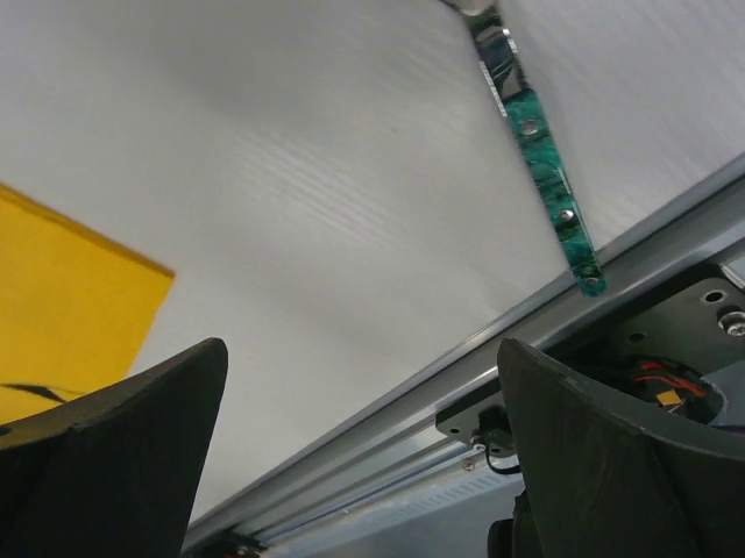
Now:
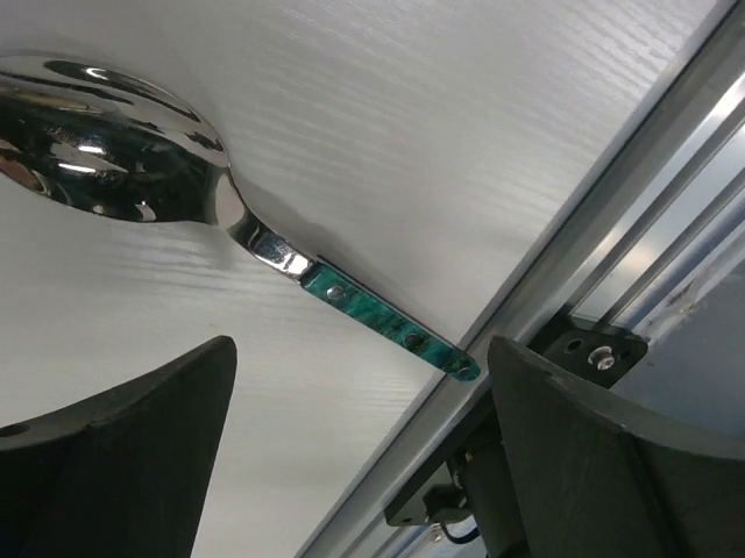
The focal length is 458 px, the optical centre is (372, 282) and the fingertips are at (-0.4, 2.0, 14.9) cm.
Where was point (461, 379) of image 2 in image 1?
[583, 290]
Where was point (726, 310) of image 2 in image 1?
out of view
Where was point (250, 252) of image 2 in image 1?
[474, 49]
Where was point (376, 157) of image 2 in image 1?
out of view
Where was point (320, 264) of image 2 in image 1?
[530, 90]
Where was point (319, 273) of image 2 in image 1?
[525, 99]
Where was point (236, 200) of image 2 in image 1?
out of view
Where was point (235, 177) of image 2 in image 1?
out of view
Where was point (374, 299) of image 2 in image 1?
[555, 153]
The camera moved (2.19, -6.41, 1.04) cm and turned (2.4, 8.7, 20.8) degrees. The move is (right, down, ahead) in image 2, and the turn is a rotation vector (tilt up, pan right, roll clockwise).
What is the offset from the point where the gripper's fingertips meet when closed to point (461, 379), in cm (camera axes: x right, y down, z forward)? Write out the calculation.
Same point in image 1: (583, 290)
Lens distortion: small
With the camera's turn undone = (583, 290) rotated by (-2.4, -8.7, -20.8) degrees = (498, 249)
Shift in y = 249 - 379 = -130 px
Pixels from centre = 249 - 282 = -33 px
Depth = (focal length * move down - pixels from centre * move ahead) / shift = (458 * (-6.41) - (-33) * 1.04) / (-130) = (-2935.78 - (-34.32)) / (-130) = -2901.46 / (-130) = 22.3 cm
Right of the camera = (x - centre x) * depth / focal length = (461 - 372) * 22.3 / 458 = 4.3 cm
Down from the camera = (y - centre y) * depth / focal length = (379 - 282) * 22.3 / 458 = 4.7 cm
From the fingertips = (right, down, depth) - fingertips = (4.3, 4.7, 22.3) - (-0.4, 2.0, 14.9) = (4.7, 2.7, 7.4) cm
Would closing now pinch that exact spot? no
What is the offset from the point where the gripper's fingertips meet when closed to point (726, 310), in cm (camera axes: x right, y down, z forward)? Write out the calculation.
Same point in image 1: out of view, so can't triangulate
Depth by eye ~ 25.1 cm
Right of the camera ~ 19.7 cm
Down from the camera ~ 1.6 cm
From the fingertips = (right, down, depth) - fingertips = (19.7, 1.6, 25.1) - (-0.4, 2.0, 14.9) = (20.1, -0.4, 10.2) cm
Would closing now pinch that exact spot? no
